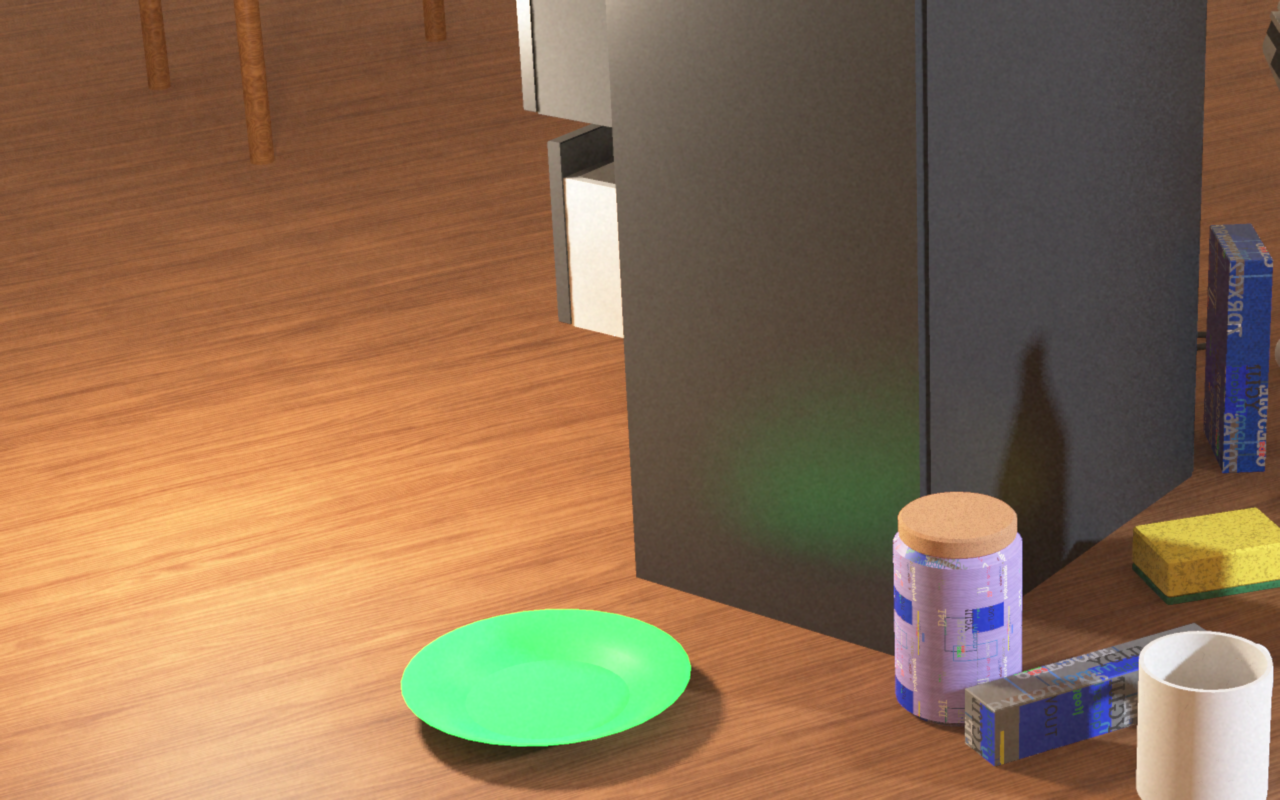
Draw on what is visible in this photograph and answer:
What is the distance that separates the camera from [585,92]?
2075mm

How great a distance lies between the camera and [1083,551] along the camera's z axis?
216.9 centimetres

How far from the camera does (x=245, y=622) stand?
2128 mm

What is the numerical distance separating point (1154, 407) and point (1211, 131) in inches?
40.30

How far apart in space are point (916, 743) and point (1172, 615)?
0.881 ft

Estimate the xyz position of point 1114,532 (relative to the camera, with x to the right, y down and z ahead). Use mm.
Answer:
(372, 104, 2202)

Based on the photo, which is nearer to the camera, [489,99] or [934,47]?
[934,47]

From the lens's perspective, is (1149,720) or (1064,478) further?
(1064,478)

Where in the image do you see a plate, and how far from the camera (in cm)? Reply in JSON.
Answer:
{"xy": [545, 677], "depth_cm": 201.4}

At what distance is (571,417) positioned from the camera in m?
2.473

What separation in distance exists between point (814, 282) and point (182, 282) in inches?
42.10

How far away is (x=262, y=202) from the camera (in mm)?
3085

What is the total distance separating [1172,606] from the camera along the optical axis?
6.822ft

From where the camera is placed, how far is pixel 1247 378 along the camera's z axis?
7.426 ft

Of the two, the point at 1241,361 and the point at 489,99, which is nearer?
the point at 1241,361

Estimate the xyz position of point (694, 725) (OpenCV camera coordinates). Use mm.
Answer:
(38, 226, 1946)

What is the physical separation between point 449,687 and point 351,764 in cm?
10.9

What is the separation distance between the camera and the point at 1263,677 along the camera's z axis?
1.776 m
